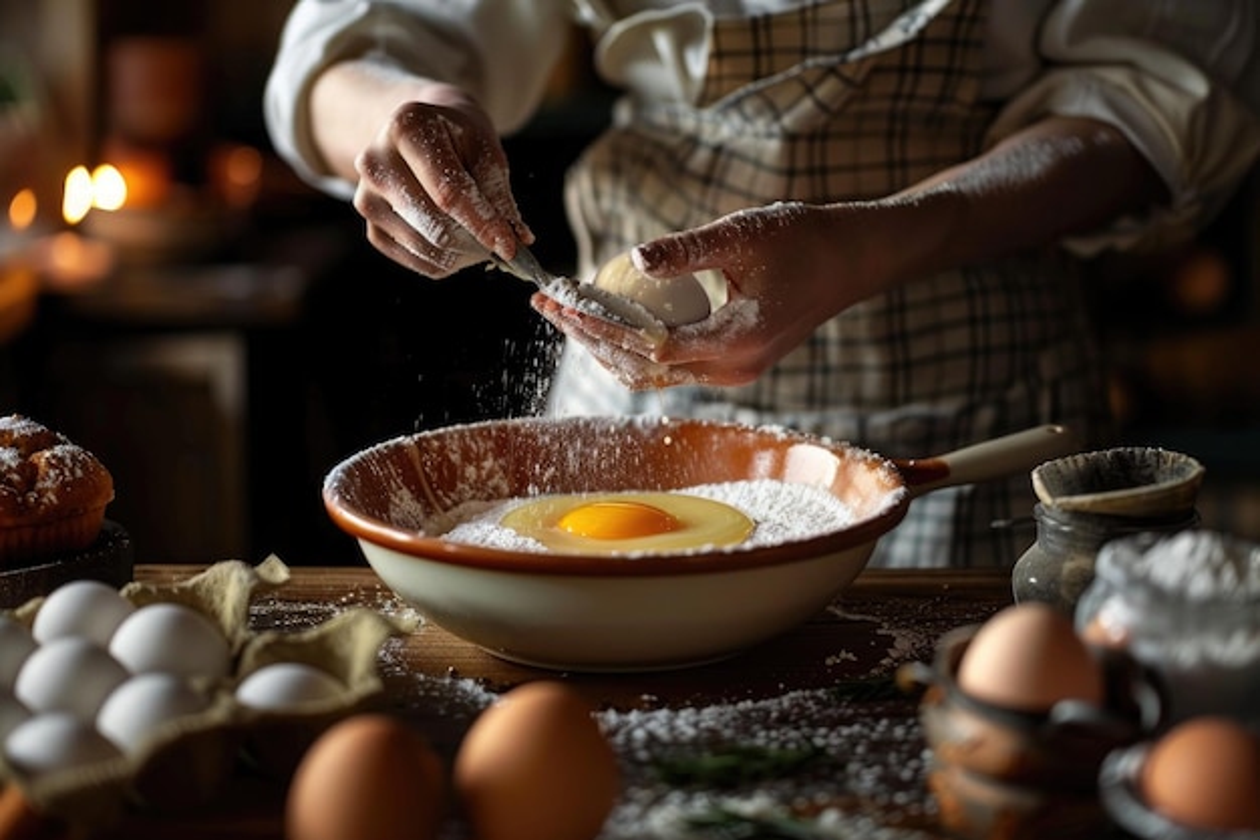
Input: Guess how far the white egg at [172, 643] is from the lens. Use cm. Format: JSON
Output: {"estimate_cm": 99.9}
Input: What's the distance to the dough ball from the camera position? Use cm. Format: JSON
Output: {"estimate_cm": 125.6}
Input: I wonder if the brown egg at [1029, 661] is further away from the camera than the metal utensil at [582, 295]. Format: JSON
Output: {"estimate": false}
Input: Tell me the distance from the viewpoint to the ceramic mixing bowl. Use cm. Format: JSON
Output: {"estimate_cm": 104.9}
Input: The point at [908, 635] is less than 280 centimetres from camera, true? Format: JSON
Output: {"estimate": true}
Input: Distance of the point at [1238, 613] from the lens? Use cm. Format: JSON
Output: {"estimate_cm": 93.9}
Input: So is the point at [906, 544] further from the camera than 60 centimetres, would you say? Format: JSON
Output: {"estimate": true}
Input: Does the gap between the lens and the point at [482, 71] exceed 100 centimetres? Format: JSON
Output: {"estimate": true}
